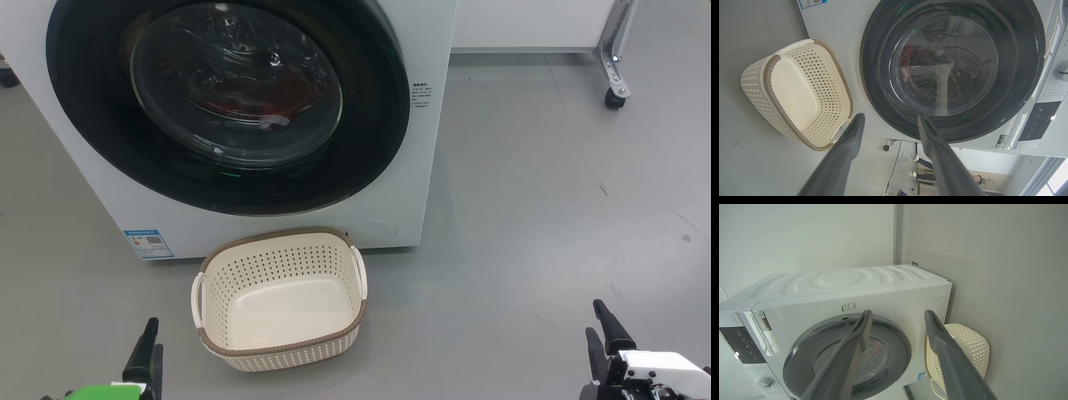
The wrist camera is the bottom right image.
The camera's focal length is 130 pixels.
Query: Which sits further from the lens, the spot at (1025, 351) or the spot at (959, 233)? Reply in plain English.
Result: The spot at (959, 233), it's more distant.
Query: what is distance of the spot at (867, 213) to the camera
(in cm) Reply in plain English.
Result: Roughly 79.0 centimetres from the viewpoint.
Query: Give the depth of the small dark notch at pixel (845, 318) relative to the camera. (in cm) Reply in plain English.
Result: 43.1 centimetres from the camera.
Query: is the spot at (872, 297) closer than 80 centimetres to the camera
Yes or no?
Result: yes
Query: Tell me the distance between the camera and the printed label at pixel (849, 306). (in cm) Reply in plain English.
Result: Around 41.5 centimetres.
